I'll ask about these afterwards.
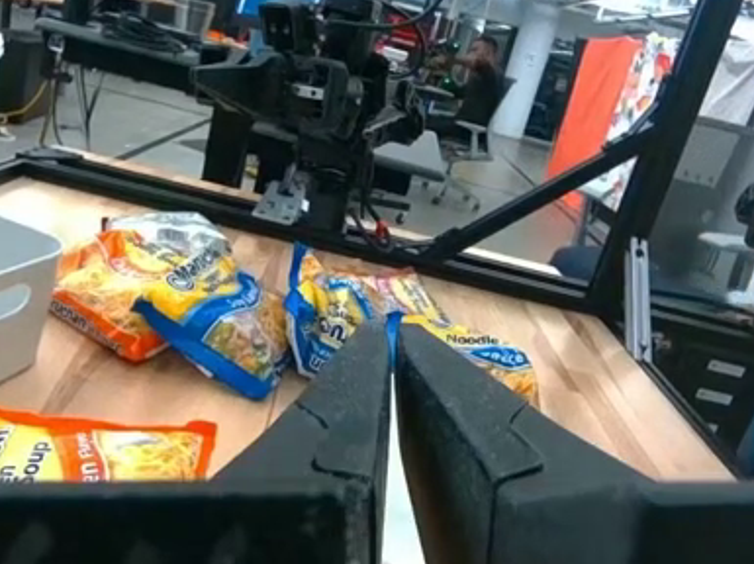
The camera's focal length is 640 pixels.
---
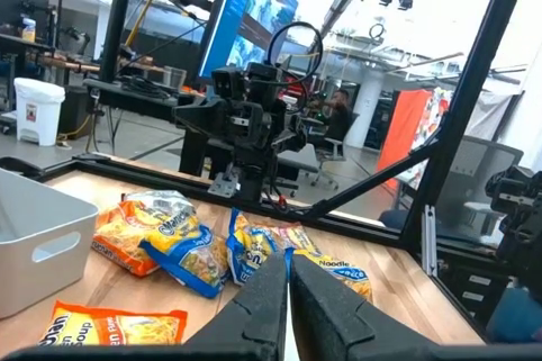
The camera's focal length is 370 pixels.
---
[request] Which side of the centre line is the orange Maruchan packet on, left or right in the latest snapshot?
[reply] left
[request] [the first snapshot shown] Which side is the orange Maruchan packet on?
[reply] left
